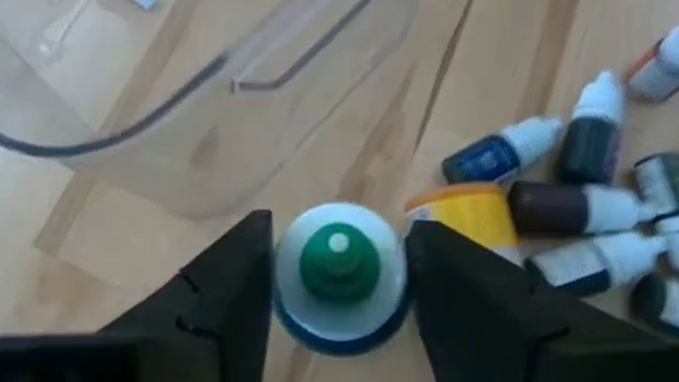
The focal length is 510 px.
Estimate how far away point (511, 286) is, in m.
0.072
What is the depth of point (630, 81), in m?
0.207
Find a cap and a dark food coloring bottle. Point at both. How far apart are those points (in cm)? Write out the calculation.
Cap: at (600, 98), depth ≈ 19.1 cm
Dark food coloring bottle: at (591, 148), depth ≈ 18.3 cm
Offset in the image plane ≈ 2.1 cm
Depth offset = 19.1 - 18.3 = 0.8 cm
Straight-line distance = sqrt(offset in the image plane^2 + depth offset^2) = sqrt(2.1^2 + 0.8^2) = 2.2 cm
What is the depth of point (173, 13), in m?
0.243
